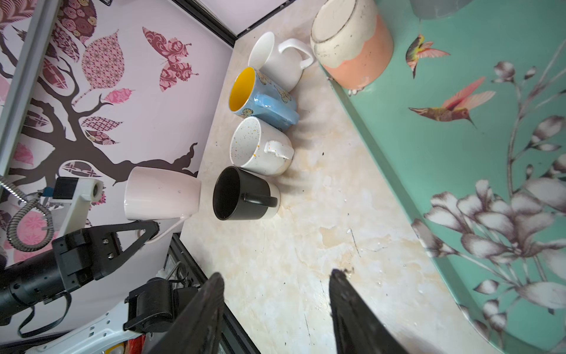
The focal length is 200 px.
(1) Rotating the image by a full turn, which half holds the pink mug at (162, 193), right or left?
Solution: left
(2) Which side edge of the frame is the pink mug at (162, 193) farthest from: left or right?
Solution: right
